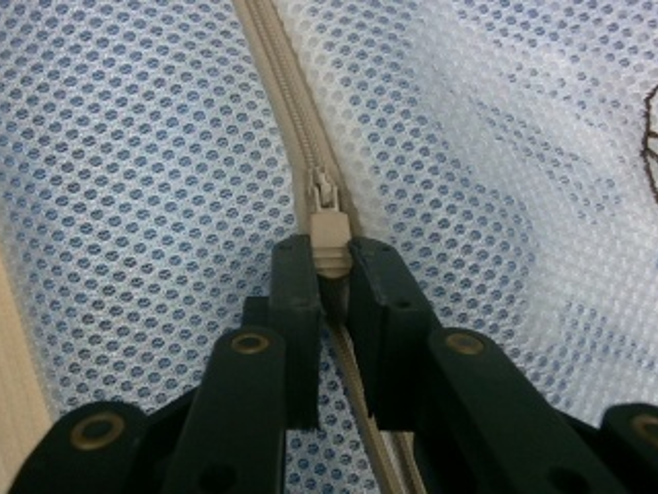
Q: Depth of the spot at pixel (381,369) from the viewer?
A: I'd estimate 2.9 inches.
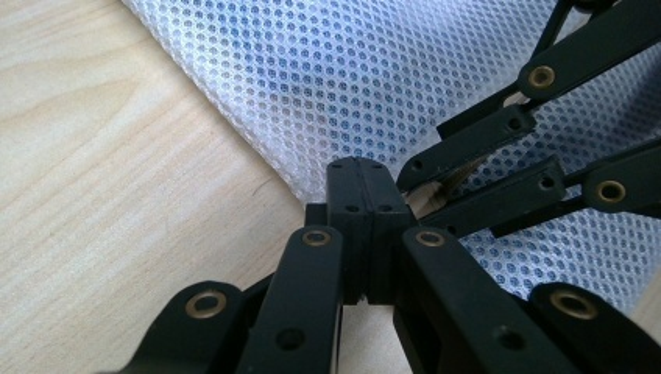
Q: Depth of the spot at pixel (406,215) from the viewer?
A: I'd estimate 2.5 inches.
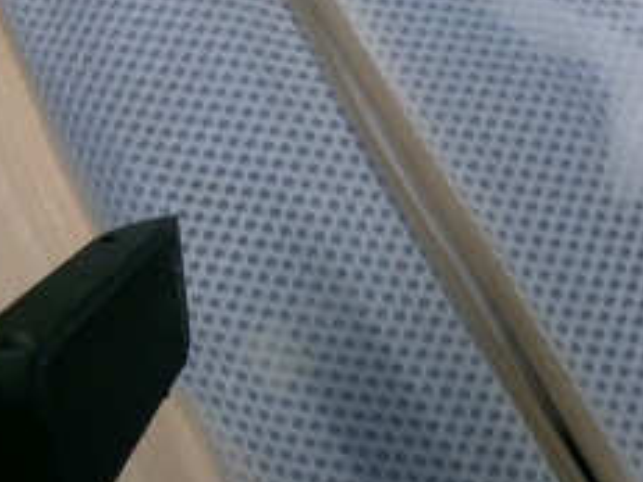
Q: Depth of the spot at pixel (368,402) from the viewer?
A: I'd estimate 5.9 inches.
